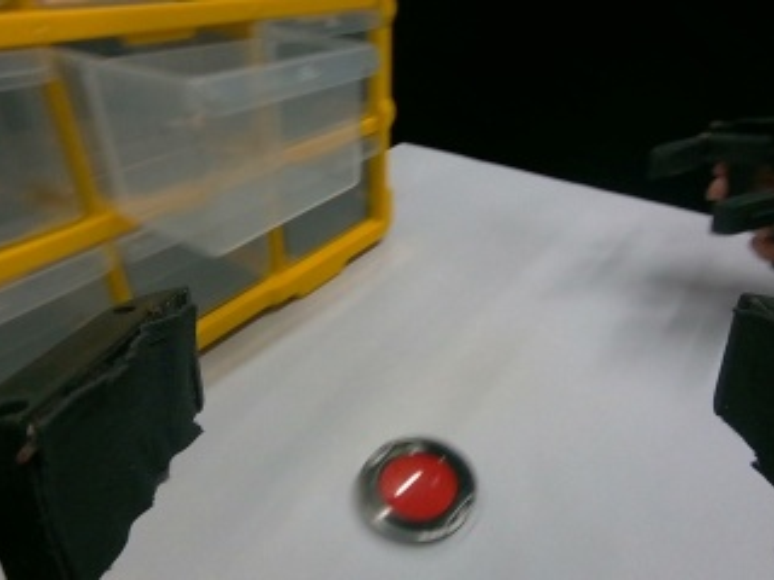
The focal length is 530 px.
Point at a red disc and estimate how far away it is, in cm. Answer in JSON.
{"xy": [417, 484], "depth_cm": 27.5}
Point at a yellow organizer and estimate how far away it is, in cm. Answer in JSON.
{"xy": [97, 153], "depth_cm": 25.2}
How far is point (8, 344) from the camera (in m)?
0.260
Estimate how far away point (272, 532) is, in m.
0.258
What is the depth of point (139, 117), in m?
0.226
